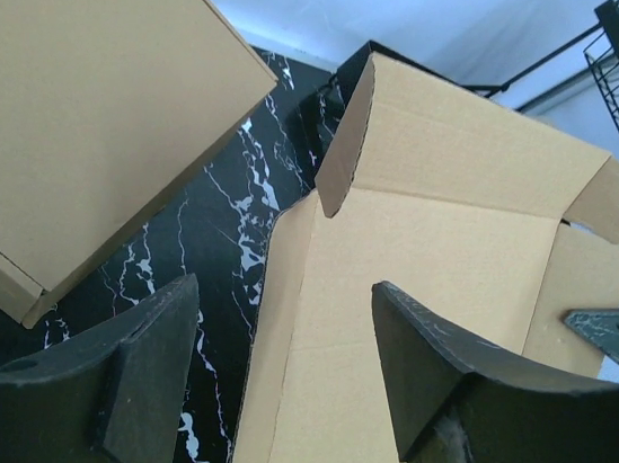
the paper box at pixel <439, 242> z distance from camera:
26.4 centimeters.
the spot at pixel <321, 56>/the spot at pixel <52, 364> farther from lens:
The spot at pixel <321, 56>.
distance camera to the spot at pixel <441, 157>:
23.1 centimeters.
